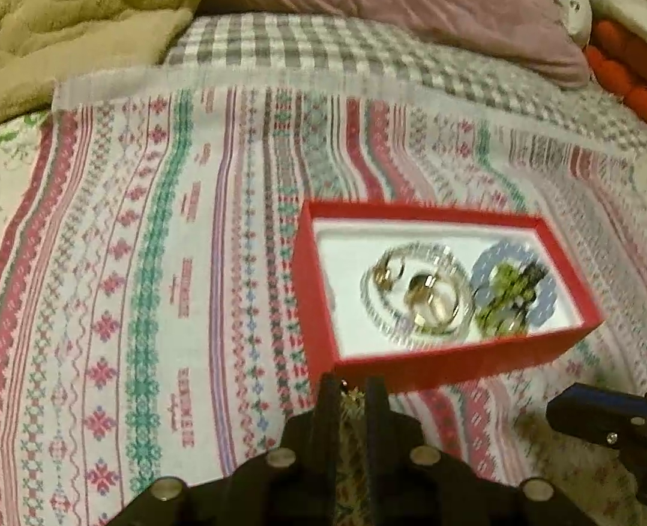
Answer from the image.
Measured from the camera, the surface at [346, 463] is 0.165 m away.
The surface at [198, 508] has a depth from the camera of 0.064 m.
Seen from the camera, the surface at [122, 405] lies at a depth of 0.161 m.
